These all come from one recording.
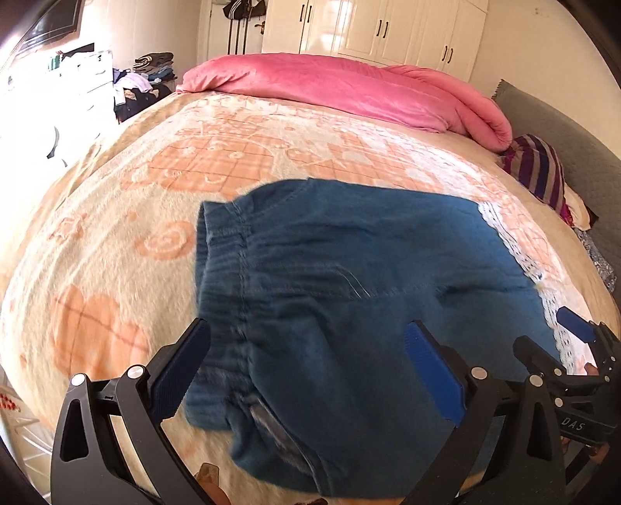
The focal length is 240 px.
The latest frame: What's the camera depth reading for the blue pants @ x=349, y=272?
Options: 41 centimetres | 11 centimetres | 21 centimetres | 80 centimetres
21 centimetres

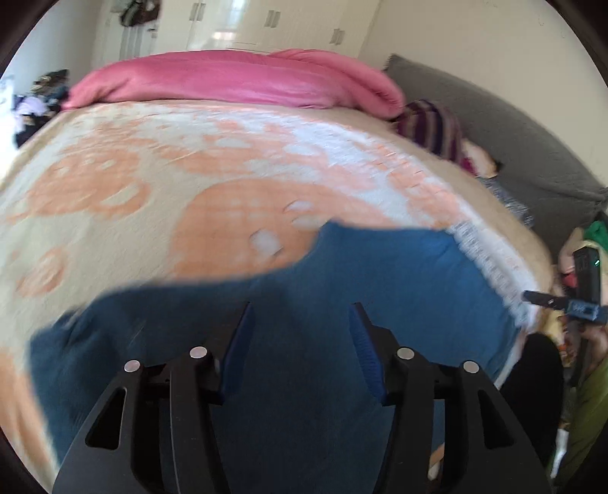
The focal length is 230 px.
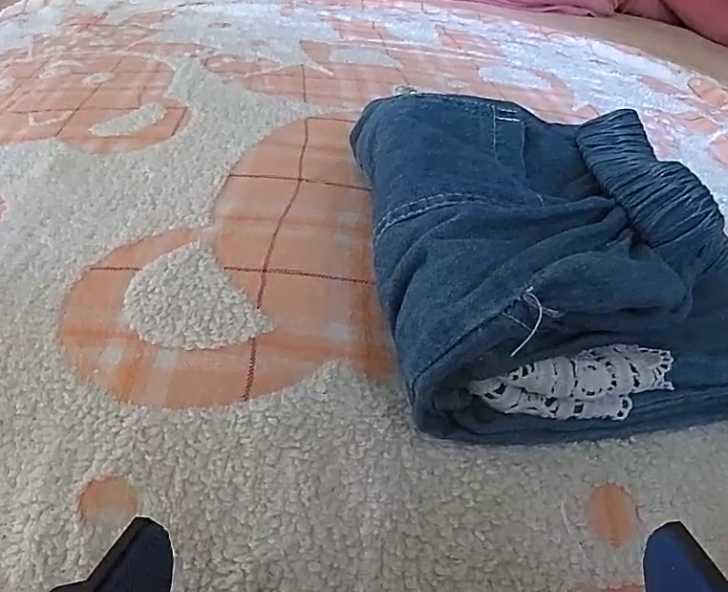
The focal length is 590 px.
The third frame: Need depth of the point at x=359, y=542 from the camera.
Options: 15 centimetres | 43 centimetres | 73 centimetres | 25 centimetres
15 centimetres

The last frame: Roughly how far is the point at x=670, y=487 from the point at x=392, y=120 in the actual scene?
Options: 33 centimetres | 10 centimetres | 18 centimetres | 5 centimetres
18 centimetres

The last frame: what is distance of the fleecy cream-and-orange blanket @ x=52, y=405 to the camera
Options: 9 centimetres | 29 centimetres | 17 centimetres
17 centimetres

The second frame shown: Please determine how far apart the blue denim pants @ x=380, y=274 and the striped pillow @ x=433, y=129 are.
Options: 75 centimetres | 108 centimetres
108 centimetres

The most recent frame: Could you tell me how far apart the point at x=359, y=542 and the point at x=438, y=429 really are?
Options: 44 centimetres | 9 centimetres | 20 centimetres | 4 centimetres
4 centimetres

